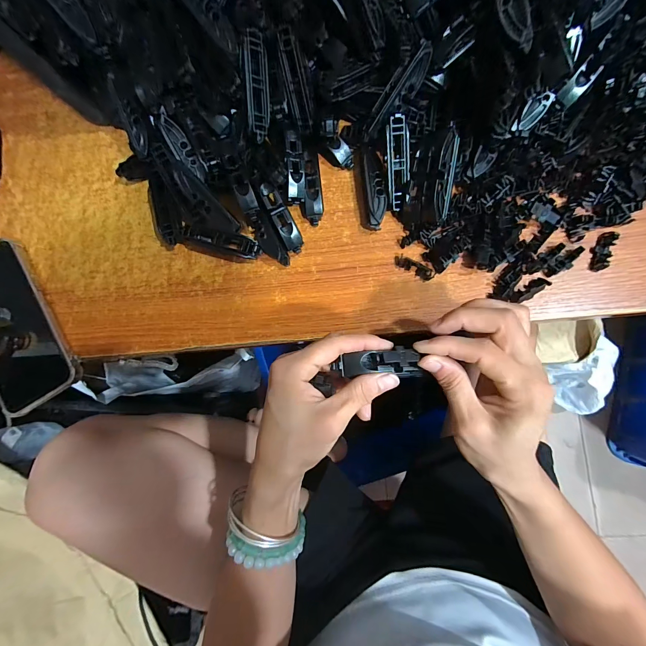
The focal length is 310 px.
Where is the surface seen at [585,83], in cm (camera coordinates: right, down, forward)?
(20.8, -19.0, 24.8)

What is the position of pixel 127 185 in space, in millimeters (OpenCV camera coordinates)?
(-204, -143, 327)

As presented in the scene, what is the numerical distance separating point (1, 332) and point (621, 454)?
126.3 cm

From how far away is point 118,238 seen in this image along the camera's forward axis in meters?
0.322

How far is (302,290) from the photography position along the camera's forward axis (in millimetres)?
296

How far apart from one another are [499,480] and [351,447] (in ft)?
1.177

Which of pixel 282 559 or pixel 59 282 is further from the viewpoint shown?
pixel 59 282

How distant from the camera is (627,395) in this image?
2.624 feet

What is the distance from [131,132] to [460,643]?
0.508 metres

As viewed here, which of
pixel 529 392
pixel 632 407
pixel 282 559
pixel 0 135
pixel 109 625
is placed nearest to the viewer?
pixel 529 392

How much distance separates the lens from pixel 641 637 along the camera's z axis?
22.1cm

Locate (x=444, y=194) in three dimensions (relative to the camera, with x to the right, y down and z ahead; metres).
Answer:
(0.101, -0.107, 0.261)

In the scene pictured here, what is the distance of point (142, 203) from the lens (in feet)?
1.061

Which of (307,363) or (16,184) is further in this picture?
(16,184)

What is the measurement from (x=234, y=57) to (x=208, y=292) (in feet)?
0.655

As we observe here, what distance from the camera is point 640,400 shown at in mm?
764

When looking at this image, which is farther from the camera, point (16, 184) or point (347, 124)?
point (16, 184)

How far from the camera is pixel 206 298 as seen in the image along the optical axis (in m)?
0.305

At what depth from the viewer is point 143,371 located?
748 mm

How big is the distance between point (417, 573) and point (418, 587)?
16 millimetres

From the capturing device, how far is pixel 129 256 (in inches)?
12.51

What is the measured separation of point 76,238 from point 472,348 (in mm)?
387

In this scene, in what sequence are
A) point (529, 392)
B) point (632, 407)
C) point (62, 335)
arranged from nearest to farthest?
1. point (529, 392)
2. point (62, 335)
3. point (632, 407)
